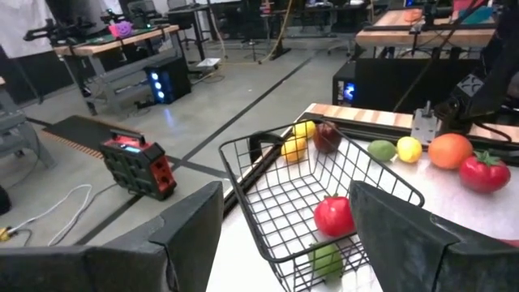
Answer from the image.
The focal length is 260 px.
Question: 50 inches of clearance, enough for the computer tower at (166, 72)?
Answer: yes

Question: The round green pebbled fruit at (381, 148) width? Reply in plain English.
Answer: Side to side, the width of the round green pebbled fruit at (381, 148) is about 2.2 inches.

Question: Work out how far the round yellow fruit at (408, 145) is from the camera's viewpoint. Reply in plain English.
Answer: In this image, the depth of the round yellow fruit at (408, 145) is roughly 22.3 inches.

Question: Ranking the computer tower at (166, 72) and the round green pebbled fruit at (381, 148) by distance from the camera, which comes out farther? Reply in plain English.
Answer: Seen from the camera, of the computer tower at (166, 72) and the round green pebbled fruit at (381, 148) the further one is the computer tower.

